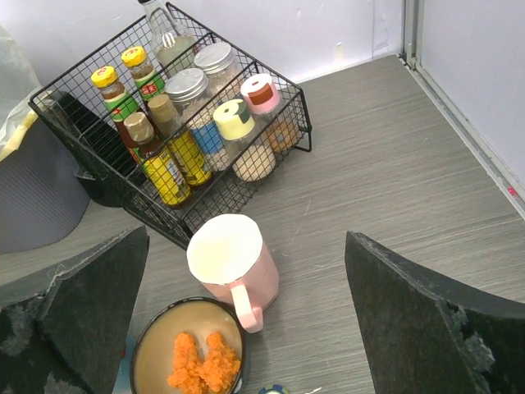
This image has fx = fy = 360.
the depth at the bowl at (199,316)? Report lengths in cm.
40.0 cm
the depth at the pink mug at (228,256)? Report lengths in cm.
35.6 cm
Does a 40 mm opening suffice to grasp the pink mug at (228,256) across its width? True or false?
false
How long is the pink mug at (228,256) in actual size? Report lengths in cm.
11.5 cm
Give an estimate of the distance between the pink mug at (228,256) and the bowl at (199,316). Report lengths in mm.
94 mm
